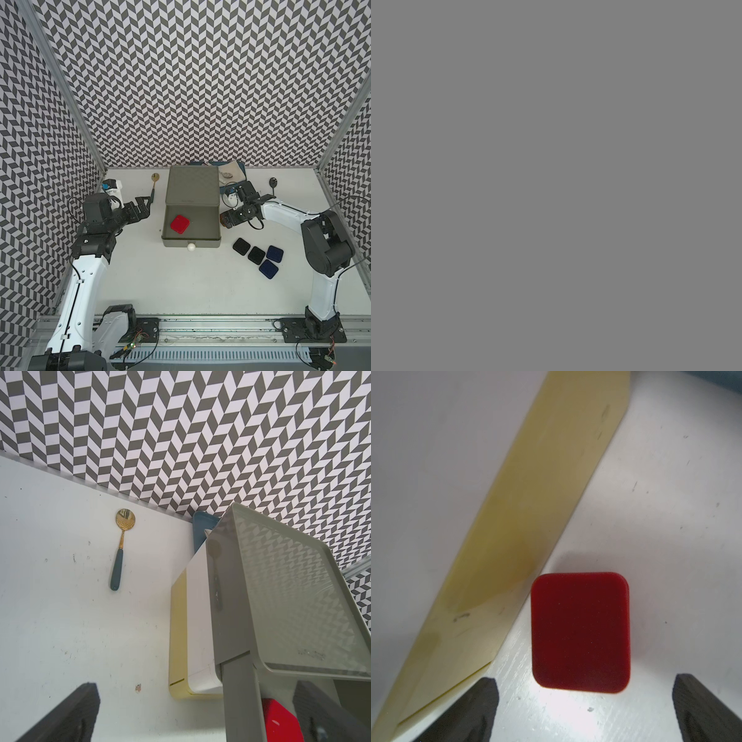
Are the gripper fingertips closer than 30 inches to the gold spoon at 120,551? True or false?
true
